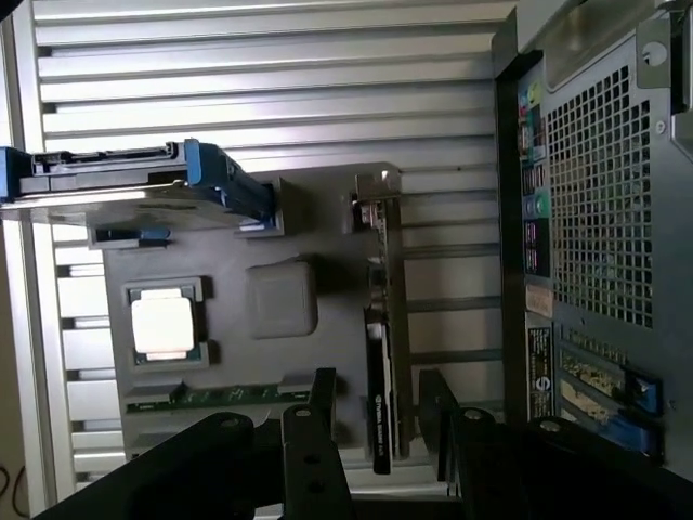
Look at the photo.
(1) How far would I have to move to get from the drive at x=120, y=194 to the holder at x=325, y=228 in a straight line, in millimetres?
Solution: 163 mm
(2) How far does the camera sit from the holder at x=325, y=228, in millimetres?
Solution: 304 mm
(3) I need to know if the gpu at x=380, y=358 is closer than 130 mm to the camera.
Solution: nope
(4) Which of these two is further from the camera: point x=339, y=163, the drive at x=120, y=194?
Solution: point x=339, y=163
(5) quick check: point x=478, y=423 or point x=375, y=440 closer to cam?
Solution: point x=478, y=423
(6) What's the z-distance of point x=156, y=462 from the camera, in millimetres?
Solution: 85 mm
